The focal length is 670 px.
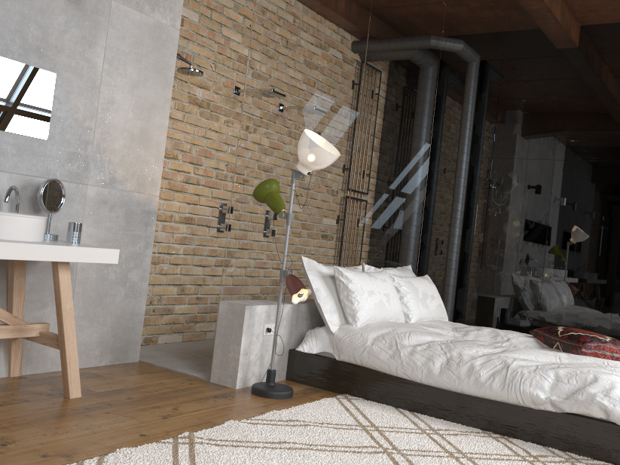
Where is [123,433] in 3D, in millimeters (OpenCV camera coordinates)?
(-812, 874, 2941)

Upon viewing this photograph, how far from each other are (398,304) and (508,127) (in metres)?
3.10

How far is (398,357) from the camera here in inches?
156

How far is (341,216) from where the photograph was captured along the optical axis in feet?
17.1

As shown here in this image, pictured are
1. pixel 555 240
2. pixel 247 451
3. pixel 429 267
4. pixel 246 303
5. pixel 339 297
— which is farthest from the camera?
pixel 429 267

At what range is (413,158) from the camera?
20.2ft

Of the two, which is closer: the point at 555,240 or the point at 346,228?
the point at 346,228

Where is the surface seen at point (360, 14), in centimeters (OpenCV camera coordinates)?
(39, -170, 517)

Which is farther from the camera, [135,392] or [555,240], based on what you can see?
[555,240]

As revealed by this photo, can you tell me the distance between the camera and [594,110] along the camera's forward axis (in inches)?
256

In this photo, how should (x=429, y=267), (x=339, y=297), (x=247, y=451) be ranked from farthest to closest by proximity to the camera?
(x=429, y=267) > (x=339, y=297) > (x=247, y=451)

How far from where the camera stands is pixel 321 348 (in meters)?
4.26

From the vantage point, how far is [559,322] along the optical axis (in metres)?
6.55

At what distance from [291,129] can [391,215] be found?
5.53ft

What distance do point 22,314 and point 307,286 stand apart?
6.51 ft

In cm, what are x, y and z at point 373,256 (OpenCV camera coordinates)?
(54, 20, 569)

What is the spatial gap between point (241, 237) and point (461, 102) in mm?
3970

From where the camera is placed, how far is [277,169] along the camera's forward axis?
14.7ft

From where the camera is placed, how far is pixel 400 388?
155 inches

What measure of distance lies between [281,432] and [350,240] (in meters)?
2.37

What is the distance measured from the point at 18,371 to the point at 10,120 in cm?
136

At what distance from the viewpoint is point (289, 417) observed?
11.3ft

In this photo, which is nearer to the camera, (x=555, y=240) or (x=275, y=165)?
(x=275, y=165)
